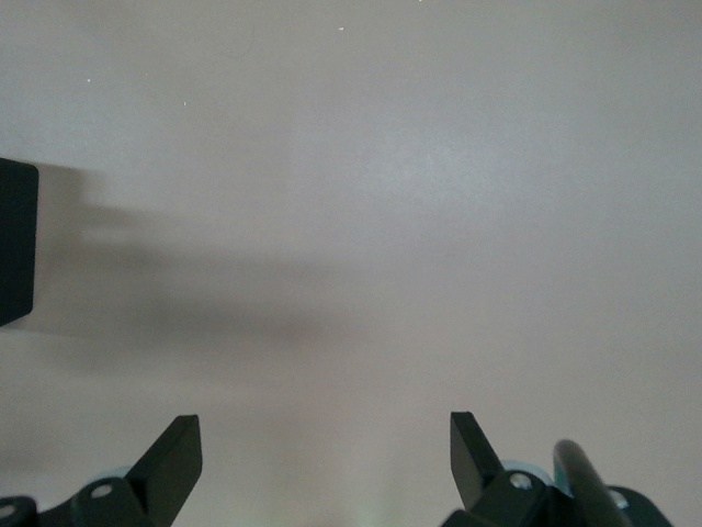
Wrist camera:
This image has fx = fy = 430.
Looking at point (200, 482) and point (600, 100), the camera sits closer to point (600, 100).
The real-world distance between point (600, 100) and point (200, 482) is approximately 82.3 cm.
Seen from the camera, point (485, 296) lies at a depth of 62.2 cm.
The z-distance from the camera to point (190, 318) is 63.3 cm.
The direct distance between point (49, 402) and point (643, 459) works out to 92.8 cm.
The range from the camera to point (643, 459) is 65.4 cm.
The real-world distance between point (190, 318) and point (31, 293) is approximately 23.6 cm.
